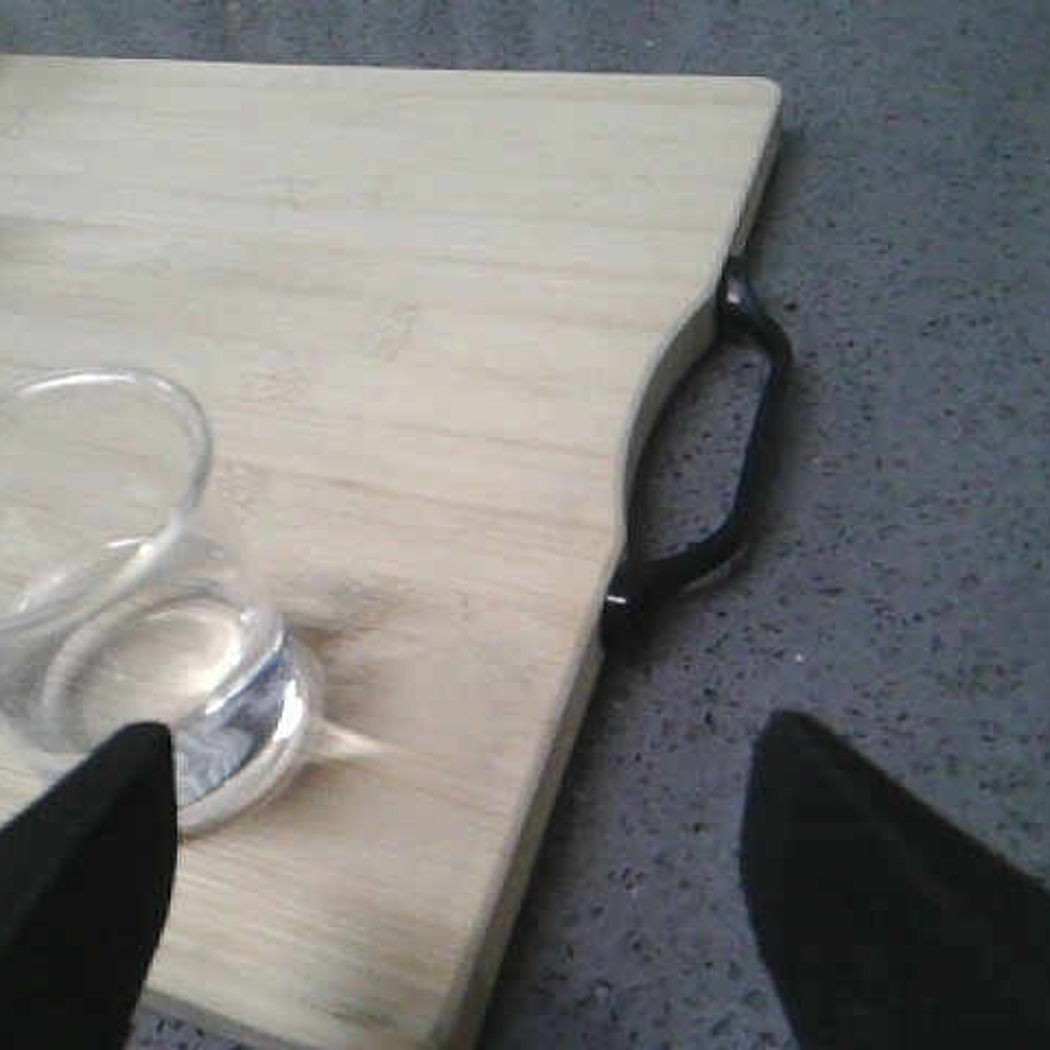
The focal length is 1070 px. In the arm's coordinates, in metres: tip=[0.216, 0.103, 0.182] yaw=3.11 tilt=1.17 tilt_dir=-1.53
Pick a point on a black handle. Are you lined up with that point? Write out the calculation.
Black handle: at (646, 585)
Going straight down, the gripper lands at: (561, 1020)
Offset right in the image ≈ 0.024 m
Offset up in the image ≈ 0.069 m
Image right, in the arm's axes = (cos(yaw), sin(yaw)) = (cos(3.11), sin(3.11)) = (-1.000, 0.032)
Image up, in the arm's axes = (-sin(yaw), cos(yaw)) = (-0.032, -1.000)
Move = offset right × image right + offset up × image up = 0.024 × (-1.000, 0.032) + 0.069 × (-0.032, -1.000) = (-0.026, -0.068) m
Goal = tip + move = (0.216, 0.103) + (-0.026, -0.068) = (0.190, 0.035) m
Distance to move = √((-0.026)² + (-0.068)²) = 0.073 m
Lined up (within 0.02 m)? 0.073 ≥ 0.02, so no
